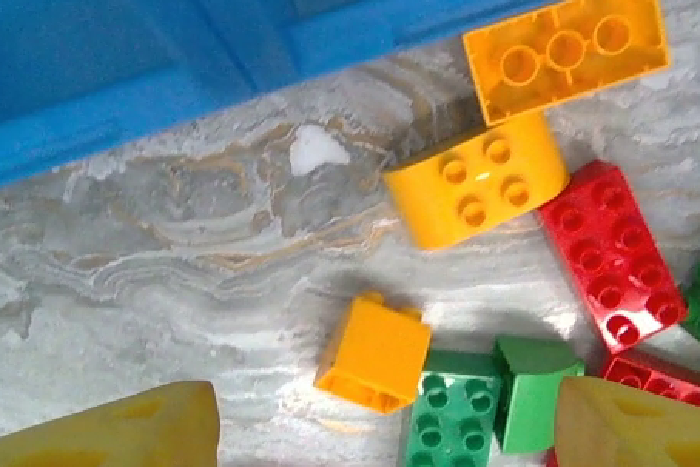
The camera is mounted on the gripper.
For a robot that picked up the orange-yellow brick @ (575, 47), which way would it carry it to reach the yellow brick @ (370, 369), left or right in the frame? left
Should the gripper go down or up in the frame to widen its gap from the orange-yellow brick @ (575, 47)? down
Judging by the image, which way, down or up, should the orange-yellow brick @ (575, 47) go to reach the yellow brick @ (370, 369)? down
